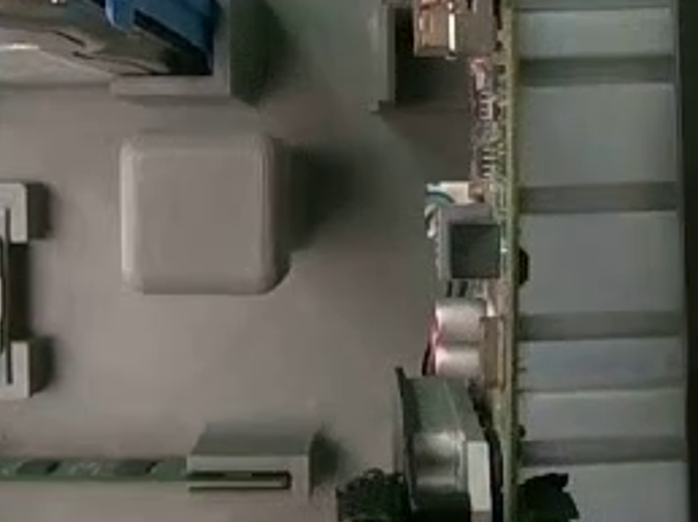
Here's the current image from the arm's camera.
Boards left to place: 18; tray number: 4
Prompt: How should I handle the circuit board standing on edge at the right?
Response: Hold it gently by its edges and avoid pressing on the components.

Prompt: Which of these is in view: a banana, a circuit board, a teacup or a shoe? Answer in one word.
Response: Board

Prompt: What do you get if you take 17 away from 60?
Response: 43

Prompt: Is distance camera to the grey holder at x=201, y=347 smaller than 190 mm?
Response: no

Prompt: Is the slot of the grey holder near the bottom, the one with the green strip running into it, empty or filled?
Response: Filled by the green strip

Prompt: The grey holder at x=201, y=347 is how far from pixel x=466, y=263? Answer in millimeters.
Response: My estimate is 191 mm.

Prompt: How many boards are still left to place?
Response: There are 18 boards left to place.

